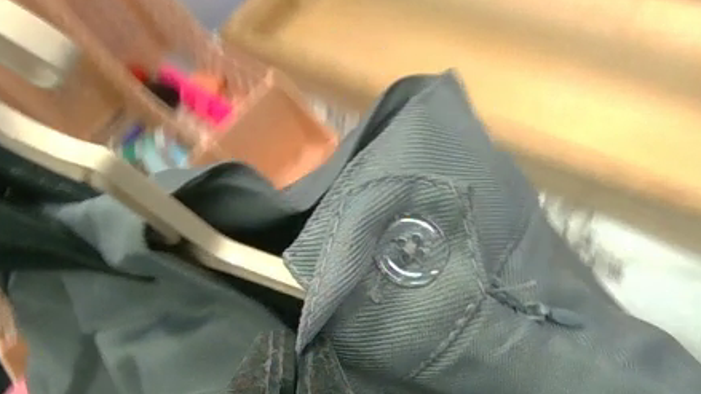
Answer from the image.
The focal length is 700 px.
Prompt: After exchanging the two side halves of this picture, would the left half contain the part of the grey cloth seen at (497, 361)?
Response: Yes.

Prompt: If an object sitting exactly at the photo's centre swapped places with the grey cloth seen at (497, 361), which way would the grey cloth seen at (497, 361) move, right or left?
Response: Left.

